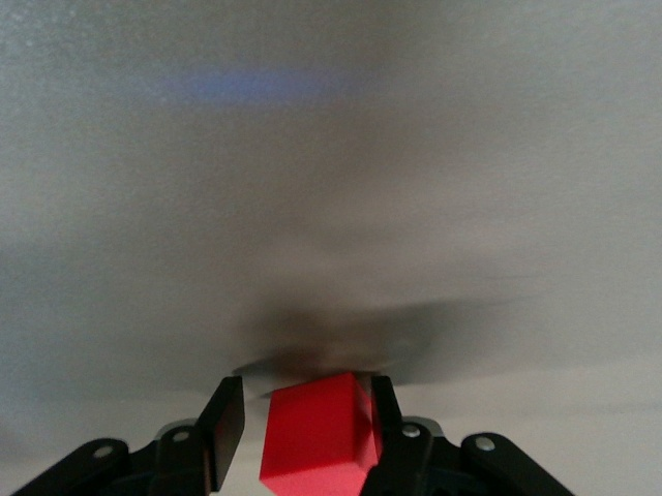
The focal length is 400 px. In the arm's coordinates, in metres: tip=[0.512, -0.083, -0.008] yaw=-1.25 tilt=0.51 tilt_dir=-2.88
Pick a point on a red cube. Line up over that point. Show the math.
Red cube: pixel (316, 433)
Where the gripper would land: (307, 395)
Error right in the image ≈ 0.006 m
Error up in the image ≈ 0.017 m, ignoring height (the point only appears below the landing spot because of the viewpoint)
Image right, in the arm's axes = (cos(yaw), sin(yaw)) = (cos(-1.25), sin(-1.25)) = (0.315, -0.949)
Image up, in the arm's axes = (-sin(yaw), cos(yaw)) = (0.949, 0.315)
Move = error right × image right + error up × image up = 0.006 × (0.315, -0.949) + 0.017 × (0.949, 0.315) = (0.018, 0.000) m
Target = tip + move = (0.512, -0.083) + (0.018, 0.000) = (0.530, -0.083) m
Length of the move = √(0.018² + 0.000²) = 0.018 m
Lined up to begin with (within 0.02 m)? 0.018 < 0.02, so yes
